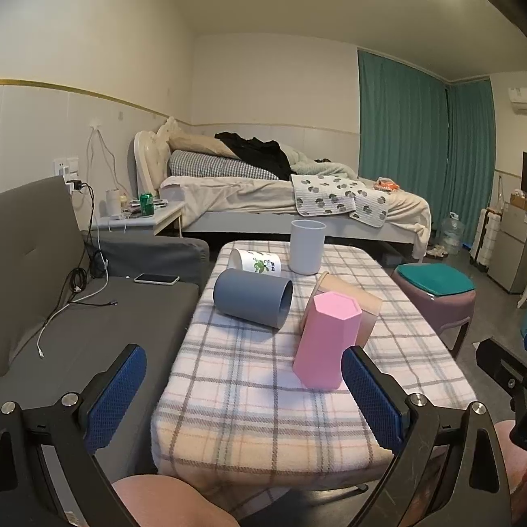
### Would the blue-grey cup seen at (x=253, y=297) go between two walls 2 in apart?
No.

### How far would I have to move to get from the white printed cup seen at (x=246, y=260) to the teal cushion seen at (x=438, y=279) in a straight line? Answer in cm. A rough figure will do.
Roughly 60 cm.

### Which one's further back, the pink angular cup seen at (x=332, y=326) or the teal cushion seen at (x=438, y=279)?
The teal cushion.

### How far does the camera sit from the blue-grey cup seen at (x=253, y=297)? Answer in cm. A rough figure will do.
Roughly 33 cm.

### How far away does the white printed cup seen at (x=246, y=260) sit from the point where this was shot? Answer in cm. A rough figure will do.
Roughly 42 cm.

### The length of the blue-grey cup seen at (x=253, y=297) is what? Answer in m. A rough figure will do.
Roughly 0.12 m.

